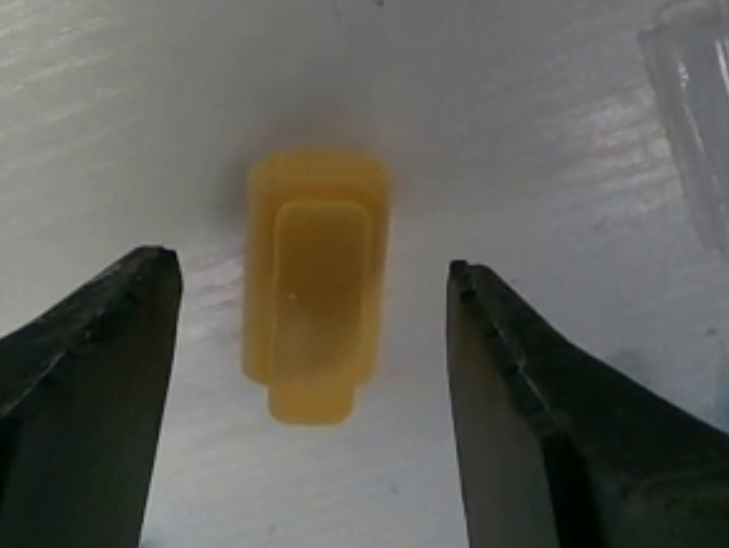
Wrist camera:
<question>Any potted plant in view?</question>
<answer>nope</answer>
<question>So how far away from us is pixel [175, 157] in this picture? Answer in cm.</question>
<answer>around 16.5 centimeters</answer>
<question>distance from camera to the small orange eraser? Answer in cm.</question>
<answer>around 16.2 centimeters</answer>
<question>Does pixel [573, 294] fall at a range of less than 36 centimeters from the camera?</question>
<answer>yep</answer>
